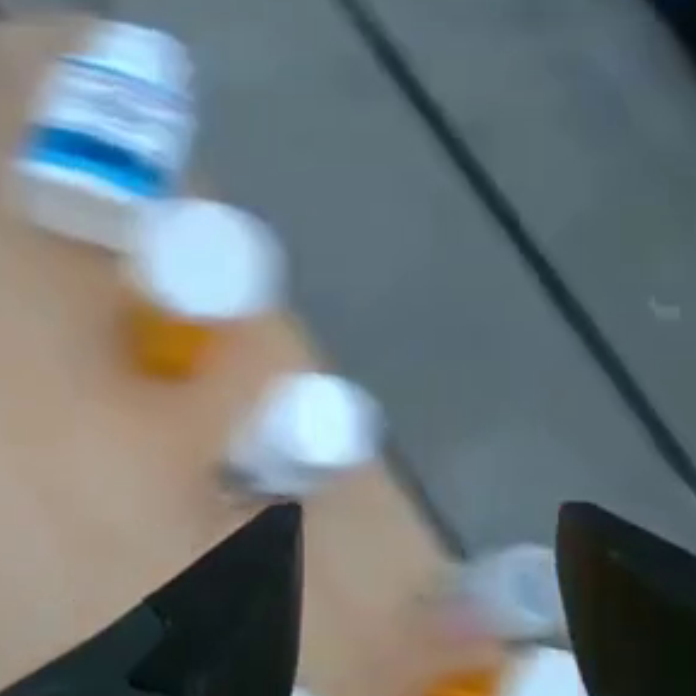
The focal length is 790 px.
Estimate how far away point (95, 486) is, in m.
0.289
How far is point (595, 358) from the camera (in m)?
2.011
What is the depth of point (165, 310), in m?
0.259
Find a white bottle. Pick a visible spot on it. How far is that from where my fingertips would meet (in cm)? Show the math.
Where the fingertips would meet: at (426, 554), depth ≈ 10.9 cm
White bottle: at (112, 124), depth ≈ 32.4 cm
Ahead = object depth − fingertip depth = 32.4 − 10.9 = 21.5 cm
Right of the fingertips ≈ -10.9 cm
Down from the fingertips ≈ -14.1 cm
Straight-line distance = √(ahead² + right² + down²) = √(21.5² + (-10.9)² + (-14.1)²) = 27.9 cm
